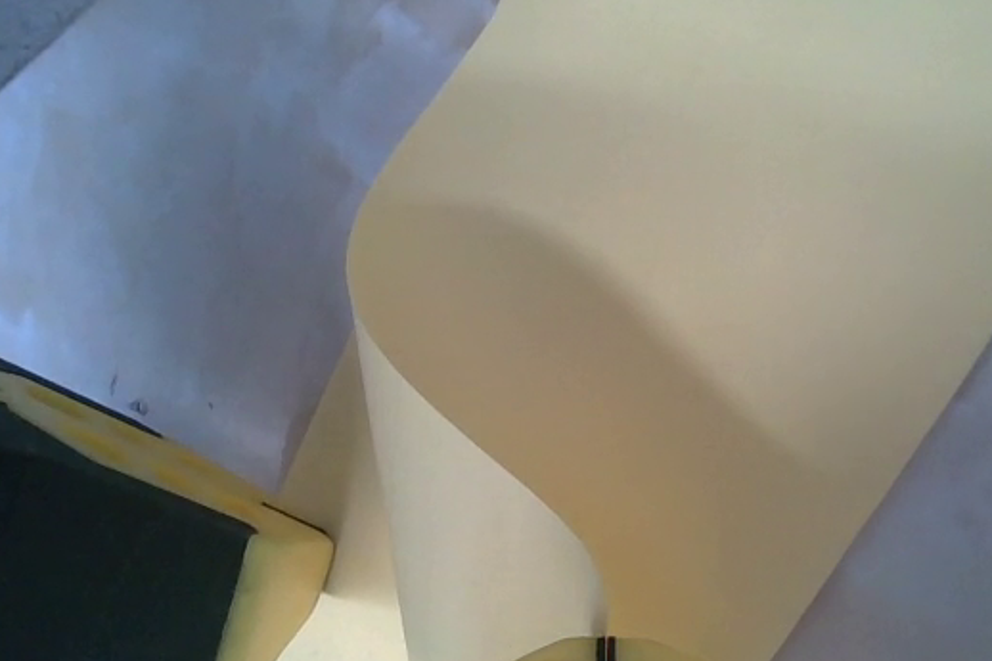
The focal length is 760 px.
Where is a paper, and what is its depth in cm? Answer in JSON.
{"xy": [738, 184], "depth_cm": 11.3}
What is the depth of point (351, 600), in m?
0.147
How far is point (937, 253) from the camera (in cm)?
10.3
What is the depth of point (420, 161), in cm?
13.5
